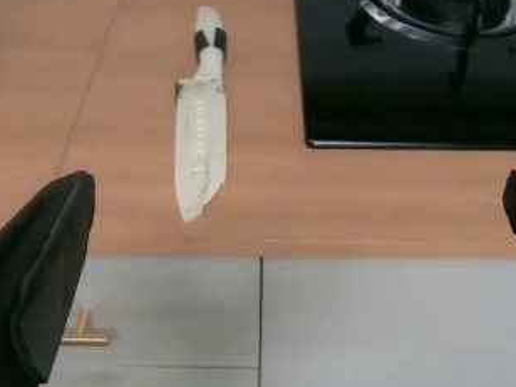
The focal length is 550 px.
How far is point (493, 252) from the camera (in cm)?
39.8
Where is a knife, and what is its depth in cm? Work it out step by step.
Position in the image: (201, 116)
Edges: (176, 114), (227, 114)
Apparent size = 227 - 176 = 51 px
True size ~ 4.2 cm
Distance = focal length * true size / apparent size = 550 * 4.2 / 51 = 45.3 cm
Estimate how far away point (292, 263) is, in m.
0.419
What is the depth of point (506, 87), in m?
0.506
